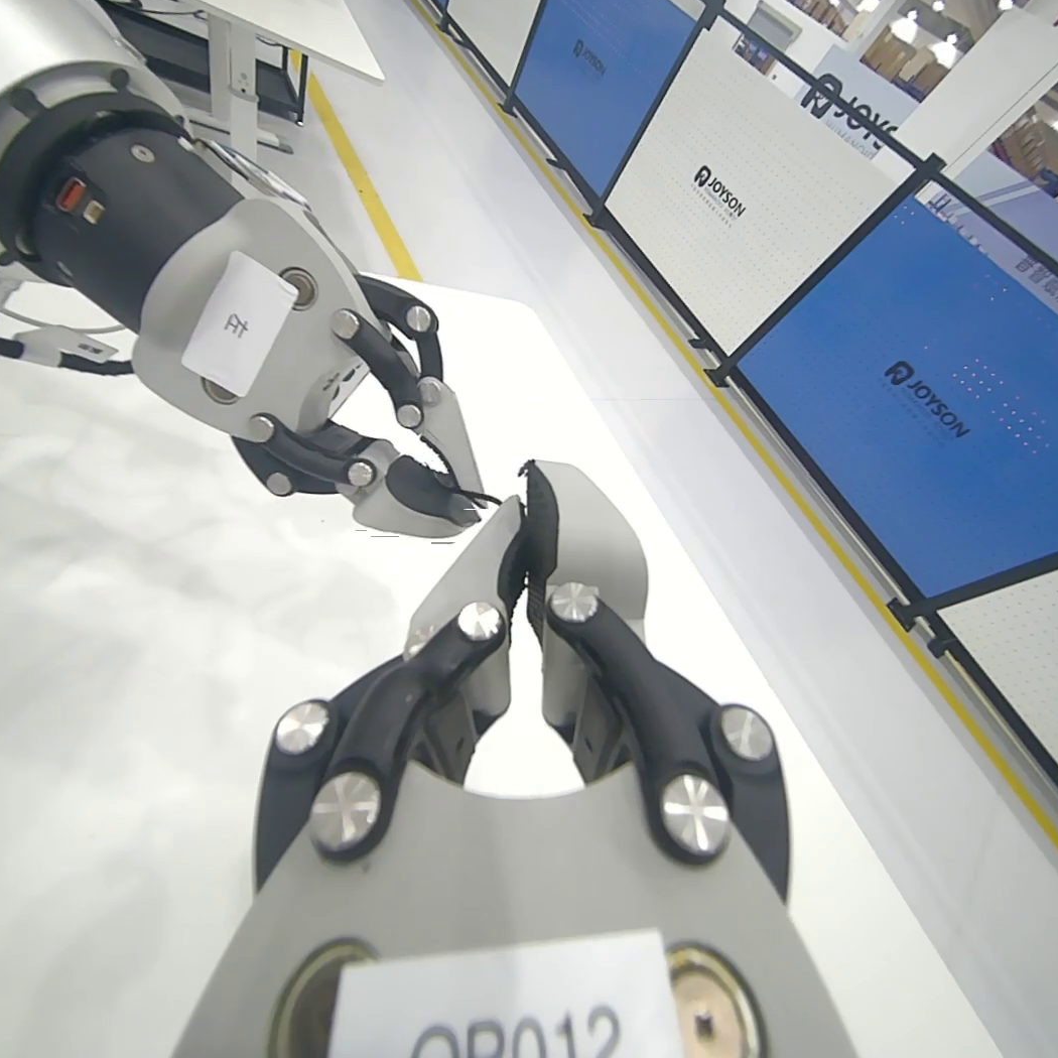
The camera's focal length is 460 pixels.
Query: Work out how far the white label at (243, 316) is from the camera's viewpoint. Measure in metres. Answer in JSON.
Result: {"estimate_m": 0.138}
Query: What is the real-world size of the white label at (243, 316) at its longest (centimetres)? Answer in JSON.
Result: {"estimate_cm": 3.9}
